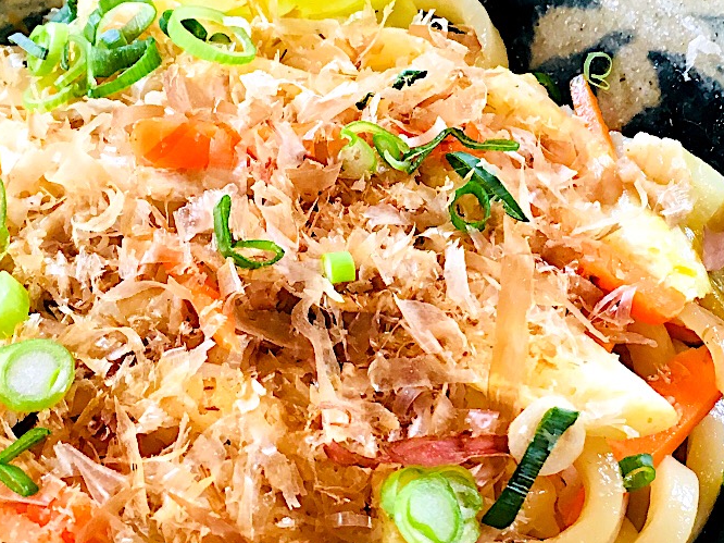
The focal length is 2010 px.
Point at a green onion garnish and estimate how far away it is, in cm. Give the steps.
Pixel: (417, 150)
Edge pixels: (342, 139), (516, 149)
Apparent size = √((516 − 342)² + (149 − 139)²) = 174 px
True size ≈ 2.4 cm
Depth = focal length × true size ÷ apparent size = 2010 × 2.4 ÷ 174 = 27.7 cm
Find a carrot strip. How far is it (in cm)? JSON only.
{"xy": [684, 397], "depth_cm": 28.1}
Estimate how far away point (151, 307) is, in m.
0.263
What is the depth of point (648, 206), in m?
0.289
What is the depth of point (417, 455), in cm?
25.8
